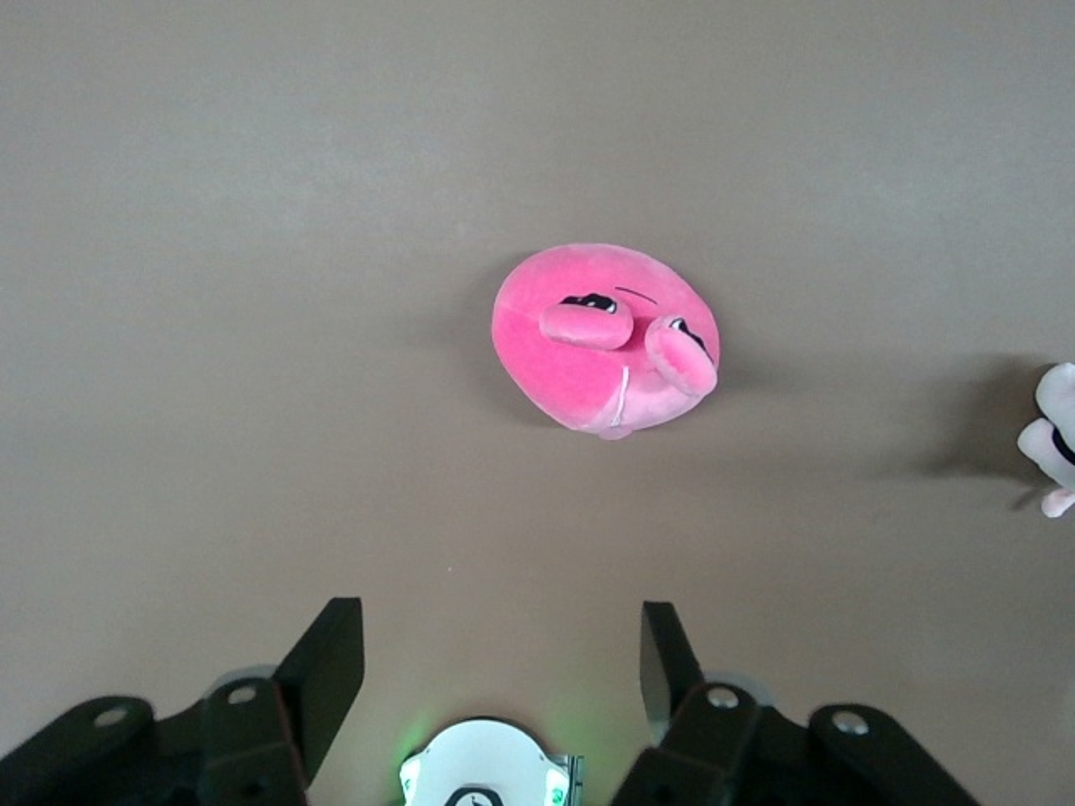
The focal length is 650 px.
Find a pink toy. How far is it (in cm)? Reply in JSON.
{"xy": [607, 340], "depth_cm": 41.9}
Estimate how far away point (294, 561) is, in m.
0.663
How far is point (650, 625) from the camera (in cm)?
14.3
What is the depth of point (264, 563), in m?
0.665
